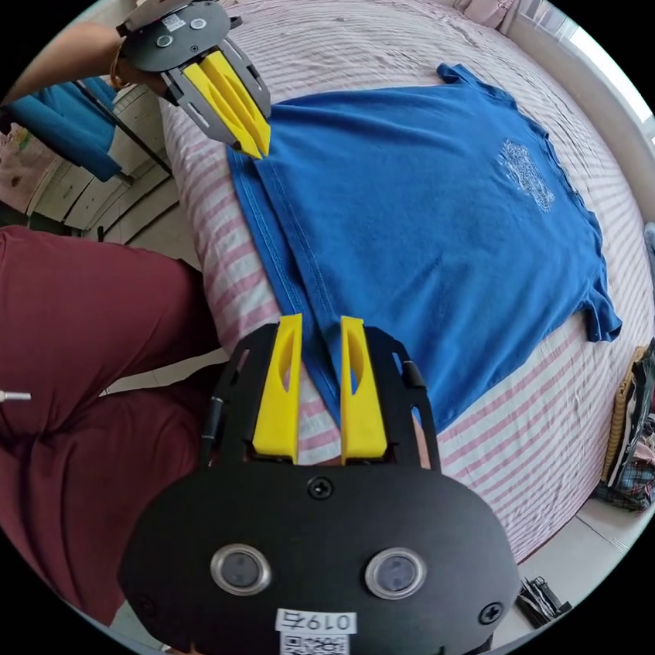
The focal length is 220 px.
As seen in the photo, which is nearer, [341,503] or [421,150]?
[341,503]

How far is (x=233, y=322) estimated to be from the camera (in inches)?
9.86

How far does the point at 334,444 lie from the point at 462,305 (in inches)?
9.06

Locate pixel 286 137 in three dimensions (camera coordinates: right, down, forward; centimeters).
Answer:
(-5.8, -27.5, 23.8)

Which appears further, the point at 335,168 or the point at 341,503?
the point at 335,168

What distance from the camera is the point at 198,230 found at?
0.27 metres

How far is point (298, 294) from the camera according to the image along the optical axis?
0.783 feet

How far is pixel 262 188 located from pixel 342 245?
0.442 feet

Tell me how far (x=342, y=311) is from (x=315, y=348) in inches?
1.99

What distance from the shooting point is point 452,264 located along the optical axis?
0.791 feet

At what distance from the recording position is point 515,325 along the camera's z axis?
0.24 meters

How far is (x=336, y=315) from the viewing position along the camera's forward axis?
236 mm

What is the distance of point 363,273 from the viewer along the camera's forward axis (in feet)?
0.79

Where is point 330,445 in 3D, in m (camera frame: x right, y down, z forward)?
(0.004, 0.141, 0.239)

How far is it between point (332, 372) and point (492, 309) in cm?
22.8

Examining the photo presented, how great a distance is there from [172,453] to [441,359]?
0.42 meters

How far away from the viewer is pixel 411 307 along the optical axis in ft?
0.79

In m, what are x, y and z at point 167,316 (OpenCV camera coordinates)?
(-0.232, -0.014, 0.263)

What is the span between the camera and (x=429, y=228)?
24.1 centimetres

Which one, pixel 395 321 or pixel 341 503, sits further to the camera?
pixel 395 321

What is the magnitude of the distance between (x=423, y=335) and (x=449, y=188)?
21.2 centimetres
